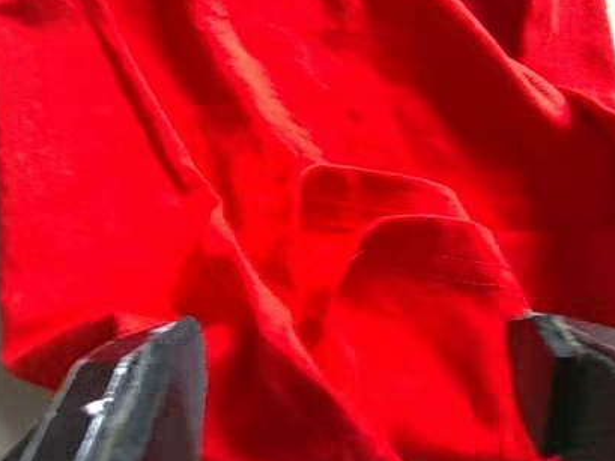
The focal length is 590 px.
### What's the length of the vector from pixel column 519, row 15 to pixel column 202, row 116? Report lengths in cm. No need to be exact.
11

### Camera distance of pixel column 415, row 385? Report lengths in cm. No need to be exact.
15

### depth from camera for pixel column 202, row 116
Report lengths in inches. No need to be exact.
6

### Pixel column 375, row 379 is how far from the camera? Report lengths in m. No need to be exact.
0.14

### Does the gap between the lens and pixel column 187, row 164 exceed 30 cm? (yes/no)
no

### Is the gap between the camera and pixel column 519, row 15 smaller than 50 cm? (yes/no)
yes

